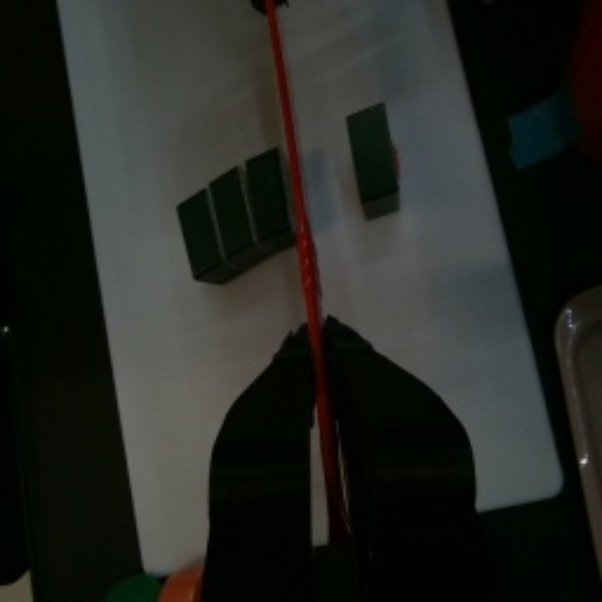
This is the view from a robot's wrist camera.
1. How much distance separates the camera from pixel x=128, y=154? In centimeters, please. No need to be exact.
29 centimetres.
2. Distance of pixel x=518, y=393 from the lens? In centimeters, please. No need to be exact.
21 centimetres.
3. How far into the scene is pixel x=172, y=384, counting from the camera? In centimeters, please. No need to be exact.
27 centimetres.
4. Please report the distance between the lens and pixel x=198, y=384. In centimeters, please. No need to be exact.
27 centimetres.
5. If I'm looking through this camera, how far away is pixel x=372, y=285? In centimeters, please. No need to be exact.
24 centimetres.
